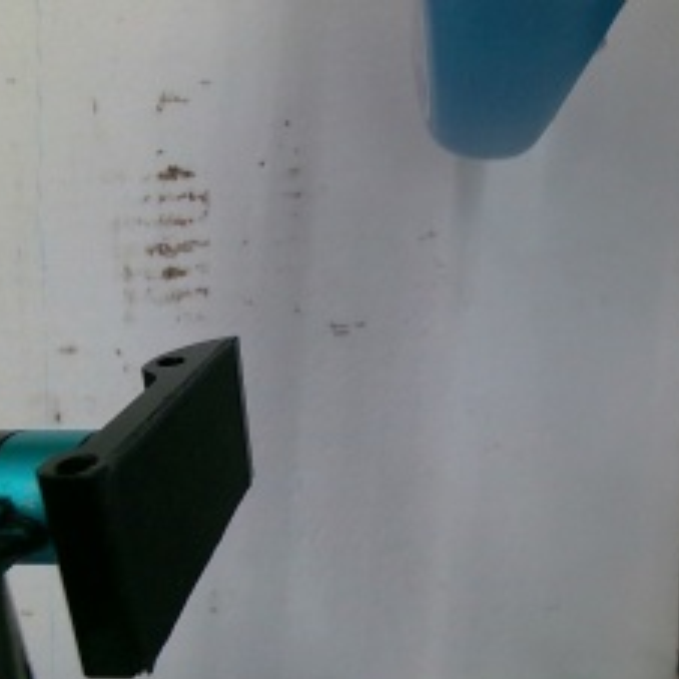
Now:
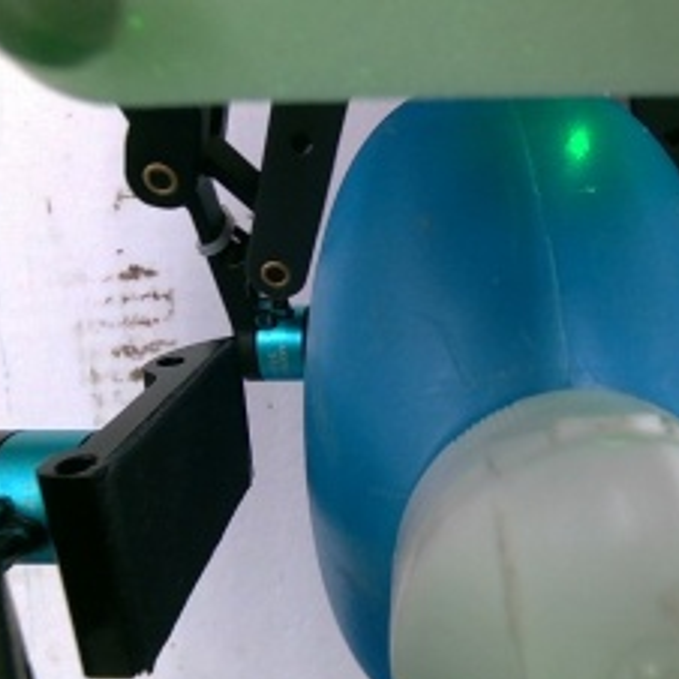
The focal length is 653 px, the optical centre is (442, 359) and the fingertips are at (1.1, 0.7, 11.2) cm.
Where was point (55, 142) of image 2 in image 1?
[105, 45]
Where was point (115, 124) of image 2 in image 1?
[163, 29]
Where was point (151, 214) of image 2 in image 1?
[192, 118]
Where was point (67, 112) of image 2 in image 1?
[119, 16]
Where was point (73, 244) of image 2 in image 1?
[115, 144]
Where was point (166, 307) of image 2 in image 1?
[201, 208]
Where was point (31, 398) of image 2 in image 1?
[66, 291]
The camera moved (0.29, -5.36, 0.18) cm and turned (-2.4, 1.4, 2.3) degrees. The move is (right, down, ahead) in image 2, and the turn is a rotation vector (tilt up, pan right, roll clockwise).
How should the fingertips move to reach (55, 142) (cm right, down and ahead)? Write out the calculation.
Same point in image 1: (105, 45)
Lens distortion: small
With the camera's turn undone = (105, 45) rotated by (2.4, -1.4, -2.3) degrees = (64, 21)
Shift in y = 21 − 142 = -121 px
Pixels from centre = 21 − 359 = -338 px
Depth = (focal length × move down − pixels from centre × move ahead) ÷ shift = (653 × (-5.36) − (-338) × 0.18) ÷ (-121) = (-3500.08 − (-60.84)) ÷ (-121) = -3439.24 ÷ (-121) = 28.4 cm
Right of the camera ≈ -17.0 cm
Down from the camera ≈ -9.5 cm
Offset = (right, down, depth) − fingertips = (-17.0, -9.5, 28.4) − (1.1, 0.7, 11.2) = (-18.1, -10.2, 17.2) cm
Between the fingers? no
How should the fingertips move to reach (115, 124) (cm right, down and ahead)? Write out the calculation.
Same point in image 1: (163, 29)
Lens distortion: small
With the camera's turn undone = (163, 29) rotated by (2.4, -1.4, -2.3) degrees = (123, 2)
Shift in y = 2 − 124 = -122 px
Pixels from centre = 2 − 359 = -357 px
Depth = (focal length × move down − pixels from centre × move ahead) ÷ shift = (653 × (-5.36) − (-357) × 0.18) ÷ (-122) = (-3500.08 − (-64.26)) ÷ (-122) = -3435.82 ÷ (-122) = 28.2 cm
Right of the camera = (x − centre x) × depth ÷ focal length = (115 − 442) × 28.2 ÷ 653 = -14.1 cm
Down from the camera = (y − centre y) × depth ÷ focal length = (124 − 359) × 28.2 ÷ 653 = -10.1 cm
Offset = (right, down, depth) − fingertips = (-14.1, -10.1, 28.2) − (1.1, 0.7, 11.2) = (-15.2, -10.8, 17.0) cm
Between the fingers? no
